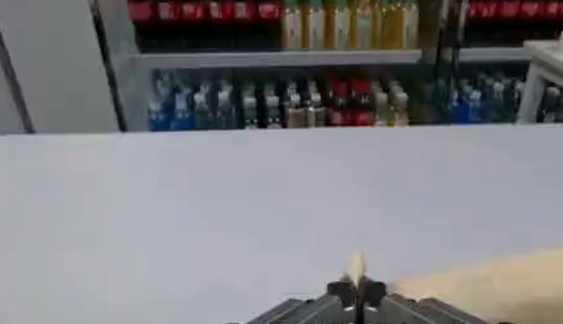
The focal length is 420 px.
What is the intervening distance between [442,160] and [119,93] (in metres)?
0.998

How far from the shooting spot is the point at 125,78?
4.186 ft

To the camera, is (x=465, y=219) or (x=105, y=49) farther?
(x=105, y=49)

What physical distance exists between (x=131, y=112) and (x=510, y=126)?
1.080 meters

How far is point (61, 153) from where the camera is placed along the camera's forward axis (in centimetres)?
56.1

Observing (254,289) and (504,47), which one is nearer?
(254,289)

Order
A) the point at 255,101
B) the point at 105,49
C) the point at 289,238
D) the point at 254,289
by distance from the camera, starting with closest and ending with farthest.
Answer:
the point at 254,289 < the point at 289,238 < the point at 105,49 < the point at 255,101

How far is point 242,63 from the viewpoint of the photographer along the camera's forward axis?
127.5cm

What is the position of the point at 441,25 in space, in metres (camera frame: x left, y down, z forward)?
(-0.461, -0.393, 1.175)

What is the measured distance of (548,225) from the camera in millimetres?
383

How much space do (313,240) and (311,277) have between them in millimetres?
50

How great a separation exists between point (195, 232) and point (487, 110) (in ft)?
4.248

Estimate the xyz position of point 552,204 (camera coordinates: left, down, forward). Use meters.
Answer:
(-0.291, 0.046, 0.414)

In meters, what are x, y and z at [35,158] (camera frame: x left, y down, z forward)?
(0.300, -0.003, 0.552)

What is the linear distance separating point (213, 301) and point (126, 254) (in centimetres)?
10.4

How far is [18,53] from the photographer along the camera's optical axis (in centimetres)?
182.8

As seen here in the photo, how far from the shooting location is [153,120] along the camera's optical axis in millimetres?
1356

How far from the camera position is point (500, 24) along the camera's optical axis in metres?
1.300

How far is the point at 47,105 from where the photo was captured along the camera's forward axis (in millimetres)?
1929

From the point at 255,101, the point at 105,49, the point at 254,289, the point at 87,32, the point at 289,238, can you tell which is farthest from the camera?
the point at 87,32

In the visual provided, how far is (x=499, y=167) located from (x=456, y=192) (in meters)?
0.092

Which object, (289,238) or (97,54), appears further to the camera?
(97,54)

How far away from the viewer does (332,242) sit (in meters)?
0.377
